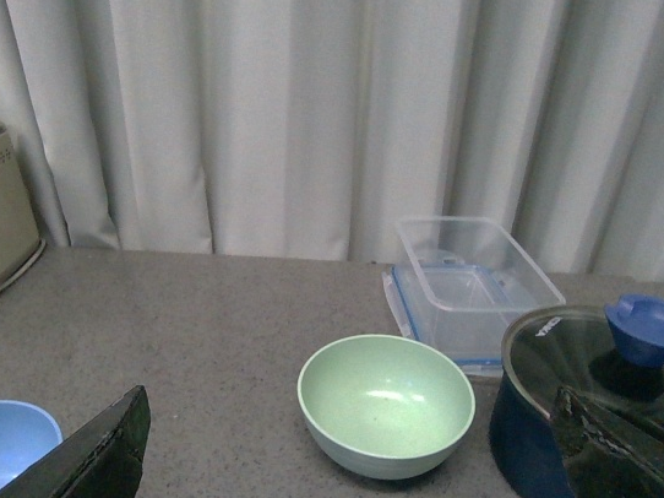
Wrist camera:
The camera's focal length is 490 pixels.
The green bowl at pixel x=386, y=401 sits 17 inches from the camera.
The estimated width of the green bowl at pixel x=386, y=401 is 5 inches.
